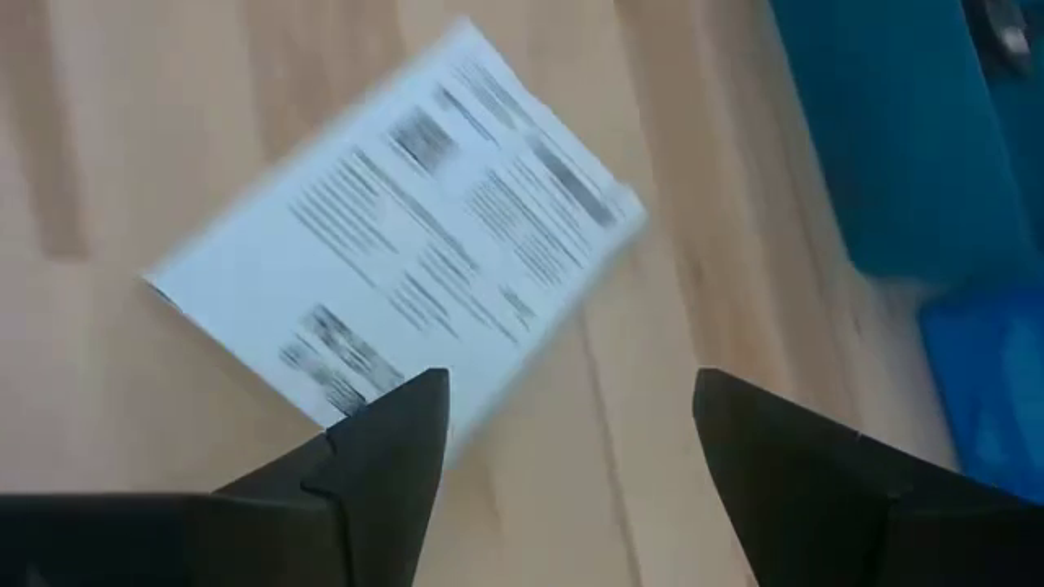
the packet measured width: 11.1 centimeters.
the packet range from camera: 13.9 centimeters.
